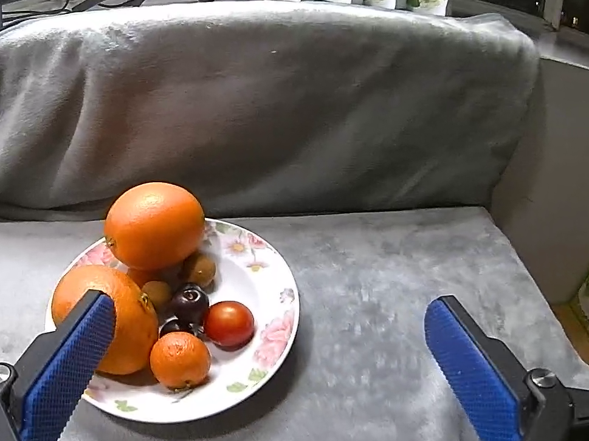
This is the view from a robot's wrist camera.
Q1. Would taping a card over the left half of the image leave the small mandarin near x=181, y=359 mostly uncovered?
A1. No

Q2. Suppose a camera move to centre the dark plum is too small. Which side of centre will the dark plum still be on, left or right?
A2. Left

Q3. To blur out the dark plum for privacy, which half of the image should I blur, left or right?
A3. Left

